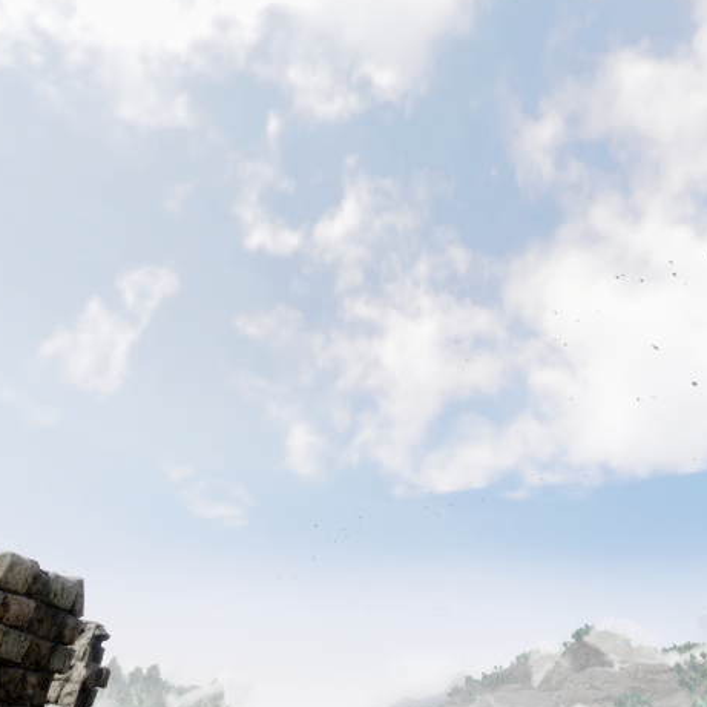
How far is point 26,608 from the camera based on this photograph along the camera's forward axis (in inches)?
262

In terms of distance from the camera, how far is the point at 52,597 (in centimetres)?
708

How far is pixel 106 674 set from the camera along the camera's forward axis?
34.6ft

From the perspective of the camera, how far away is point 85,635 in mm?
10841

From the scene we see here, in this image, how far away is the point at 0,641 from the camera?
622 centimetres

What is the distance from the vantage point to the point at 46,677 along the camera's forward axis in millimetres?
7050

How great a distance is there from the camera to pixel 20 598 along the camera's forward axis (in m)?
6.56
